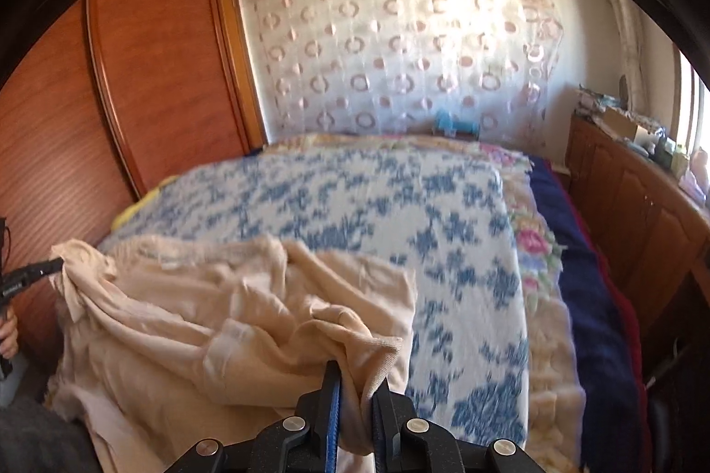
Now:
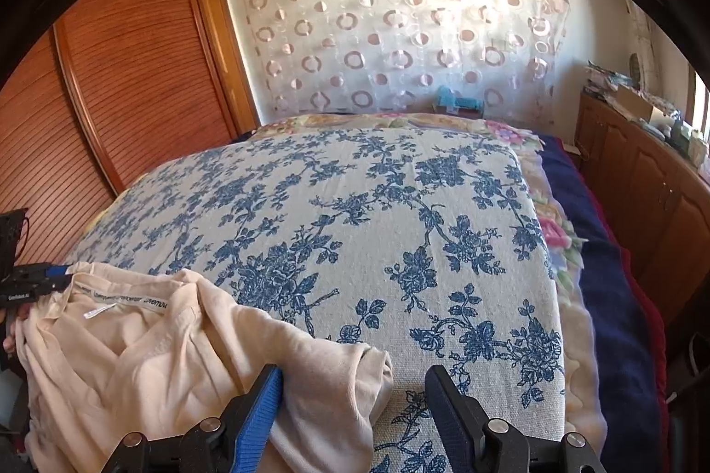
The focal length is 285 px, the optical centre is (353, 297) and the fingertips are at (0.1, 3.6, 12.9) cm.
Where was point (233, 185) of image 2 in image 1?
[280, 187]
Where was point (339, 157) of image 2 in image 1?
[363, 171]
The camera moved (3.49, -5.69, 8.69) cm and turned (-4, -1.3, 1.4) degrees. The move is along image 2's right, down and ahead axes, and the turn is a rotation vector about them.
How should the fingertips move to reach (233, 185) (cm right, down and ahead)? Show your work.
In image 1: (280, 187)
Lens distortion: too large to triangulate
Depth ~ 28.8 cm
Right of the camera ~ -13.8 cm
Down from the camera ~ -12.8 cm
Offset = (right, down, depth) - fingertips = (-13.8, -12.8, 28.8) - (0.1, 3.6, 12.9) = (-13.9, -16.4, 15.9) cm
Between the fingers? no
